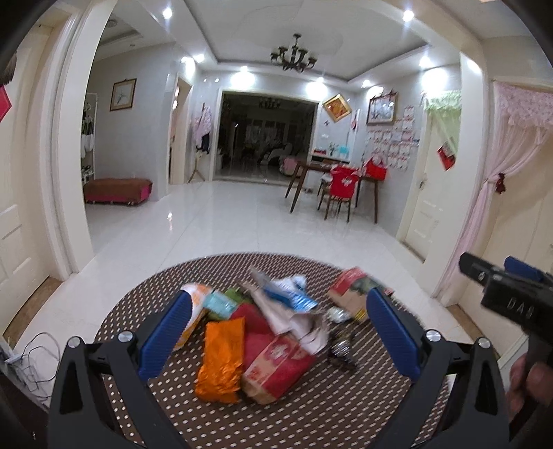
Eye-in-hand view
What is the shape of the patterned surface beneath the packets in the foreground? The patterned surface is round.
Checking: how far is the orange foil pouch near (221, 359) from my camera right now? Round it. Answer in a sentence. The range from the camera to the orange foil pouch near (221, 359) is 0.2 m.
For this image, is the blue-and-white wrapper near (290, 297) less than 0.15 m away from the camera? Reply YES or NO. NO
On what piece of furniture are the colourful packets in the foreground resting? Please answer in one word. Table
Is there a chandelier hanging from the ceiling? Yes, a dark chandelier hangs from the ceiling.
